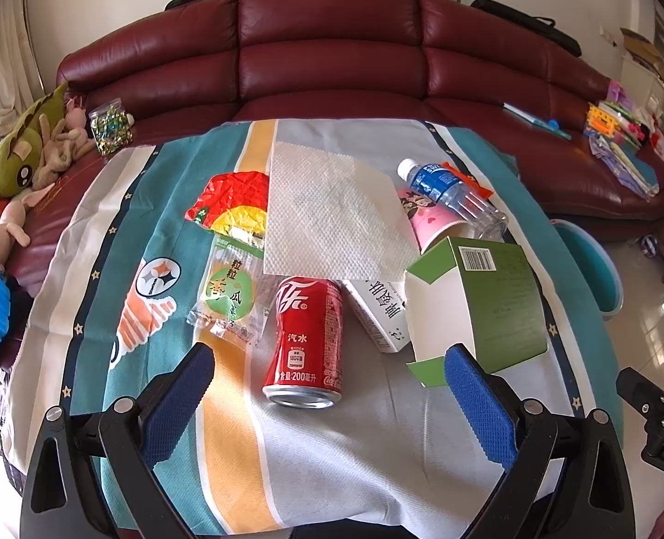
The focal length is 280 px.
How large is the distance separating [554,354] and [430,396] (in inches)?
6.22

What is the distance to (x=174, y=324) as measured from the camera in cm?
24.6

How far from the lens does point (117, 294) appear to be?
0.998ft

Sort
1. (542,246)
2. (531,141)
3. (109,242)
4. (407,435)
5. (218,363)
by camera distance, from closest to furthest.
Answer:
(407,435) < (218,363) < (542,246) < (109,242) < (531,141)

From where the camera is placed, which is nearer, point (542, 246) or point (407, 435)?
point (407, 435)

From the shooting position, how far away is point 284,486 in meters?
0.165

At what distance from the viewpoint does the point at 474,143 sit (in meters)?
0.490

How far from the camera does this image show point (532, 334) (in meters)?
0.174

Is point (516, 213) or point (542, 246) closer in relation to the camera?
point (542, 246)

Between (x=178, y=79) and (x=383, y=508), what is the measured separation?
4.086 feet

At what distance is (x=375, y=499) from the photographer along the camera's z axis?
0.522 ft

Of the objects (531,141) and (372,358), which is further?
(531,141)

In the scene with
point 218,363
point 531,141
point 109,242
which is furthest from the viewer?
point 531,141

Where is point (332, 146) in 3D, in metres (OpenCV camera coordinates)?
(0.001, -0.212, 0.457)

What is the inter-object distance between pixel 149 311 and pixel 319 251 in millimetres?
194

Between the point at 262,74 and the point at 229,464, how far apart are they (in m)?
1.089

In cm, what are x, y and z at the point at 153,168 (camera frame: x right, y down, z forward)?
(-37.2, -21.1, 47.9)

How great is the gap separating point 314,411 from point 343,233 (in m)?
0.144

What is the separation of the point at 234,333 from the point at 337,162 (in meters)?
0.186

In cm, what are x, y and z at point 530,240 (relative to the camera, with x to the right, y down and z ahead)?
(27.7, -4.0, 32.4)

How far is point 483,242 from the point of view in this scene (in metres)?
0.190

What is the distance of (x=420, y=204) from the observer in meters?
0.272

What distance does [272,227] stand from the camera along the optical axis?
20.8cm
